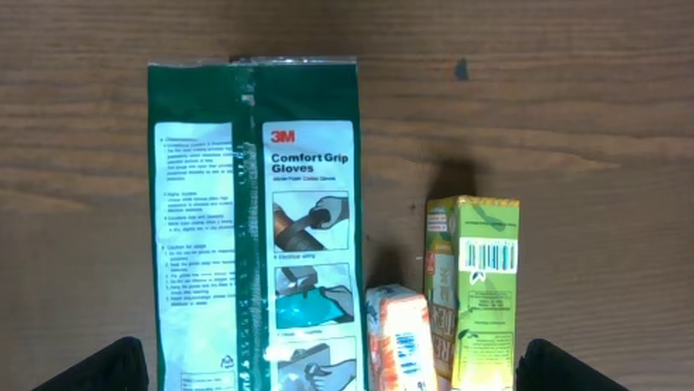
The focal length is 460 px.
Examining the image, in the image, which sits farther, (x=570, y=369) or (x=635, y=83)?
(x=635, y=83)

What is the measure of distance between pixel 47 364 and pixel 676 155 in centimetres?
46.8

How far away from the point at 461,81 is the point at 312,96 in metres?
0.11

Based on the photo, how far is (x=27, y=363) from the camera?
10.89 inches

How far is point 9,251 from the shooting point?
280 mm

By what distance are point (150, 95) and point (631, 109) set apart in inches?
13.74

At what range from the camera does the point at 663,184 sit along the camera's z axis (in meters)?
0.35

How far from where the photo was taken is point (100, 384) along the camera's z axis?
0.247 ft

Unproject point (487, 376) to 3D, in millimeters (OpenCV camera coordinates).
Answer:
(80, 103, 263)

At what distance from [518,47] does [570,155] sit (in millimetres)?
89

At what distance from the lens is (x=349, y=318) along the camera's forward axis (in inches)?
11.68

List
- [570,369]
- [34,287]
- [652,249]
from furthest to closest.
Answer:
[652,249] > [34,287] > [570,369]

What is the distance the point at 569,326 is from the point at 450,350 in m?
0.12

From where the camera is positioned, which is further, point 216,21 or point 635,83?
point 635,83

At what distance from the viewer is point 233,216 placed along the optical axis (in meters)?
0.29

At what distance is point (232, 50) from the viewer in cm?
31.0

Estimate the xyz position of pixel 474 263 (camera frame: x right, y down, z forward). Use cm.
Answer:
(7.3, 3.9, 26.5)

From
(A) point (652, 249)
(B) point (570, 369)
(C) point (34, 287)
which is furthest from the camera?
(A) point (652, 249)

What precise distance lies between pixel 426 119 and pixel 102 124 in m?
0.22

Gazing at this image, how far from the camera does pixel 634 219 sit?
0.35 metres

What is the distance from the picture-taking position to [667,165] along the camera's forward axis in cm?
35.5

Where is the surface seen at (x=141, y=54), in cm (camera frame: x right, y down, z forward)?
(-13.7, -9.4, 30.1)
